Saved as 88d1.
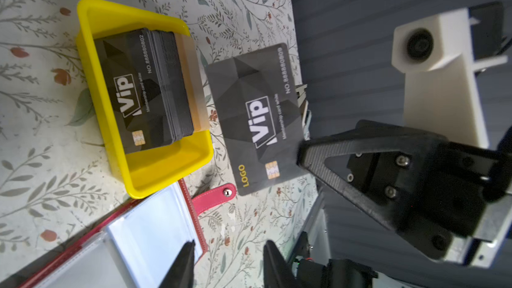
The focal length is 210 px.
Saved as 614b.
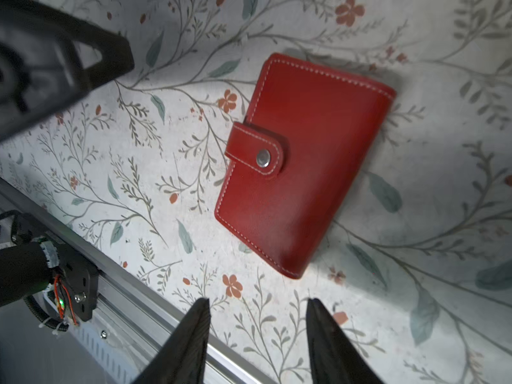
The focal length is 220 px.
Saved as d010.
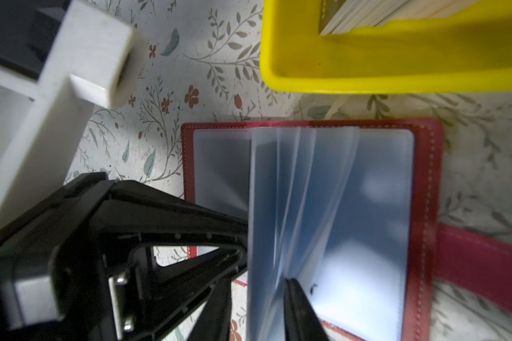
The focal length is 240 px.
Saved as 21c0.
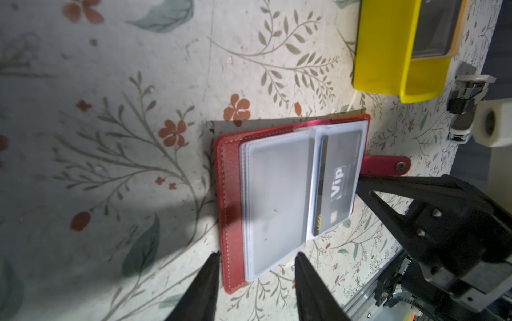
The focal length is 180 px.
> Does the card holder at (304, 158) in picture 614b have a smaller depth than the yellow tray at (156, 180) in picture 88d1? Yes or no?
yes
